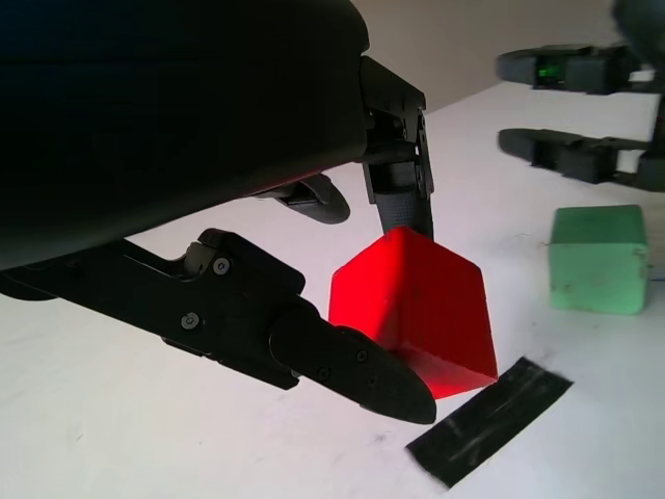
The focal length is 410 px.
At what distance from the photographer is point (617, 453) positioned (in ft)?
0.546

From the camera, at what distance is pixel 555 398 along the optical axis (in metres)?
0.186

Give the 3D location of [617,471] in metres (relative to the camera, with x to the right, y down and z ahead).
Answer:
(0.115, 0.090, 0.163)

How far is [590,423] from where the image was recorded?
176 millimetres

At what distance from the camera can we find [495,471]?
171 millimetres

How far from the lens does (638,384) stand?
0.593ft

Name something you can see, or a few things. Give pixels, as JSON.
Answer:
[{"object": "red block", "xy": [414, 310]}]

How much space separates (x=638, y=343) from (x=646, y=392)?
0.024 m

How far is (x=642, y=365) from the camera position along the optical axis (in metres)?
0.185

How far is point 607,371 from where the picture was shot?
188 millimetres

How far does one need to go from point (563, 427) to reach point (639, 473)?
0.092ft

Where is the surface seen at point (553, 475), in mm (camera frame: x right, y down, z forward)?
(92, 94, 167)

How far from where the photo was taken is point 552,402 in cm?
18.5
